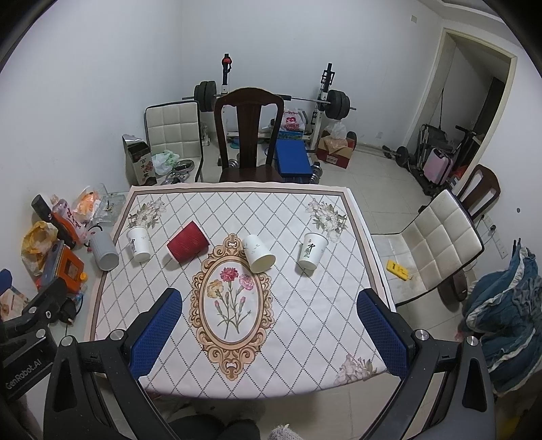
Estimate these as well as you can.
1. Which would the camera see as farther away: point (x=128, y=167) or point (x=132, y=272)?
Point (x=128, y=167).
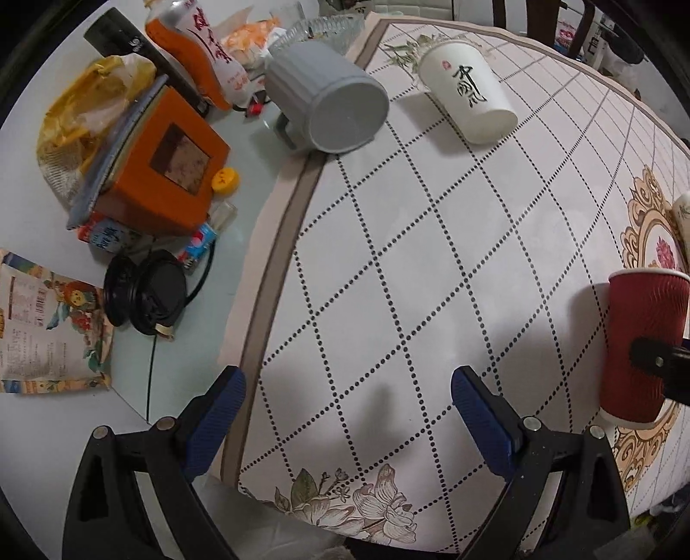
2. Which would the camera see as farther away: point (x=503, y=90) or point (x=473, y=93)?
Point (x=503, y=90).
